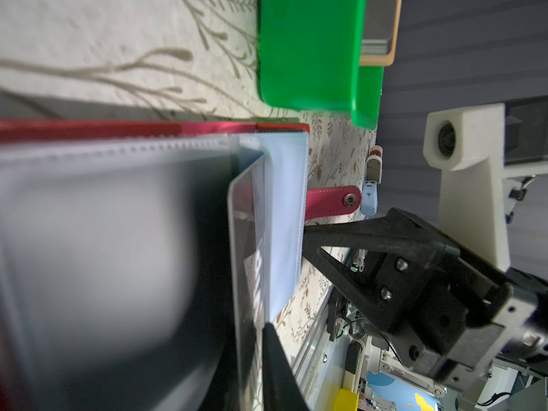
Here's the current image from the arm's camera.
Query: Estimate the vertical offset, in the end effector's frame, from the end-effector axis to the green tray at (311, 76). Give it in cm. A rough figure will do.
Result: up by 9 cm
Query: Checking alignment with the green tray: does the arm go left or right?
Result: right
Query: how far till the fingertips are even with the green tray
Give it in cm. A rough figure will do.
Result: 3 cm
